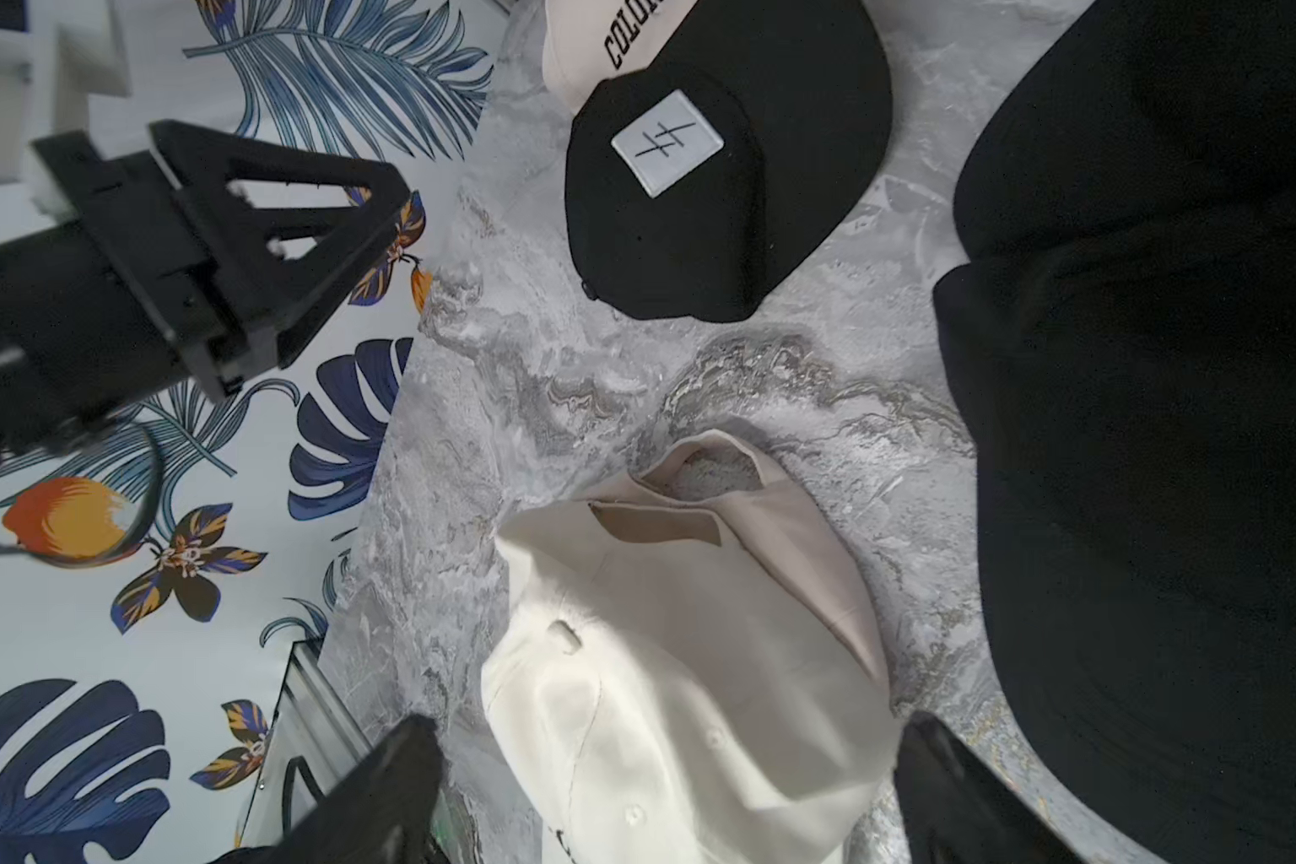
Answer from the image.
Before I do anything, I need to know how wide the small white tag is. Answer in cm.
About 4.9 cm
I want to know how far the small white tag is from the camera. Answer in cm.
About 32.7 cm
